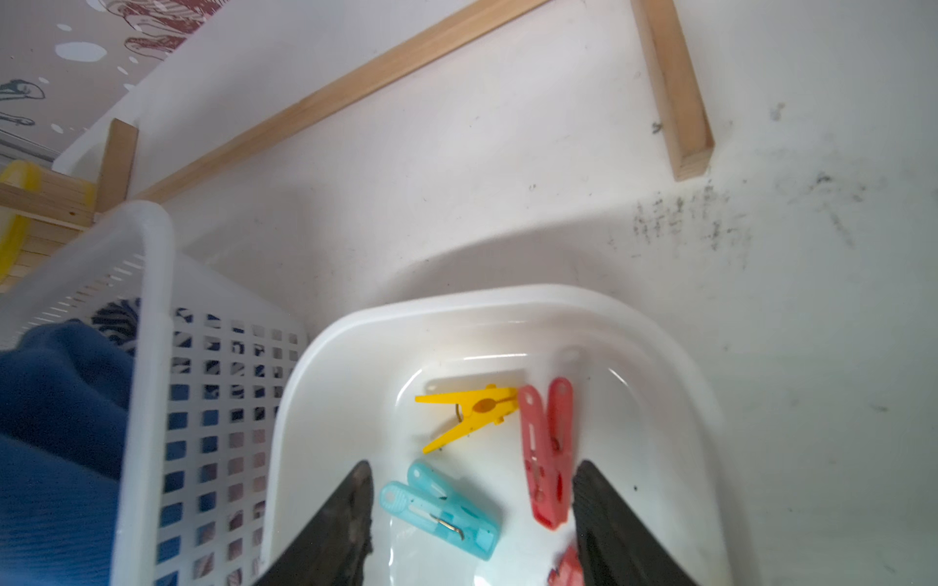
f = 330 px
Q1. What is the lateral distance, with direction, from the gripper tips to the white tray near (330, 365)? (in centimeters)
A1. The left-right offset of the white tray near (330, 365) with respect to the end effector is 6.2 centimeters to the left.

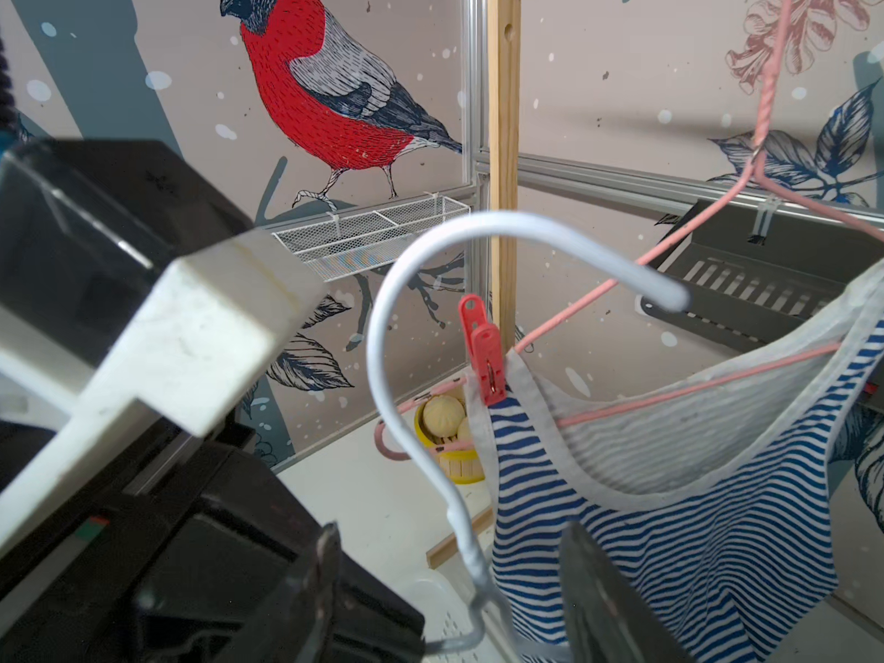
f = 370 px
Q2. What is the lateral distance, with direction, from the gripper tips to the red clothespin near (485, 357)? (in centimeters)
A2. The left-right offset of the red clothespin near (485, 357) with respect to the end effector is 1.6 centimeters to the right.

